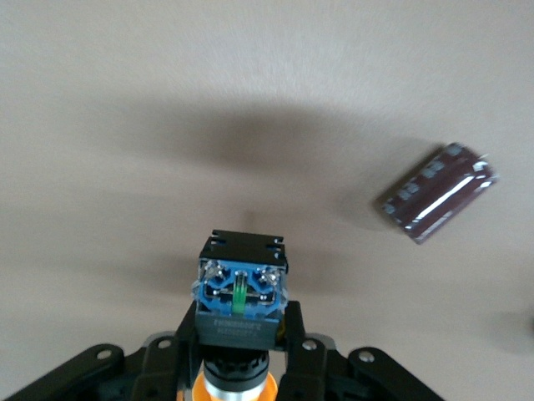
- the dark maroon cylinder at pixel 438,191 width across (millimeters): 34
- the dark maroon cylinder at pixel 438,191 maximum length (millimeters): 54
